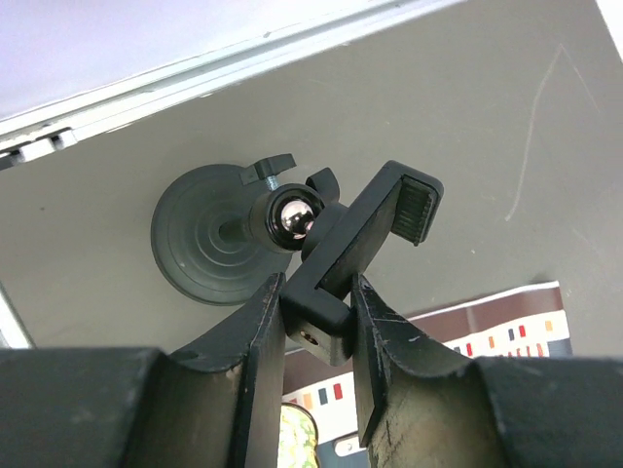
Query: Checking: how far is the spot at x=51, y=262 from my camera right now? (in millimetres) Answer in JSON.
Result: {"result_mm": 281}
Query: From where this photo was taken, how far away is the spot at x=112, y=119? (in millimetres) Answer in JSON.
Result: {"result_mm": 309}
Query: I'm trying to figure out if the spot at x=31, y=171 or the spot at x=575, y=52 is closer to the camera. Which? Answer in JSON.
Result: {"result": "spot at x=31, y=171"}
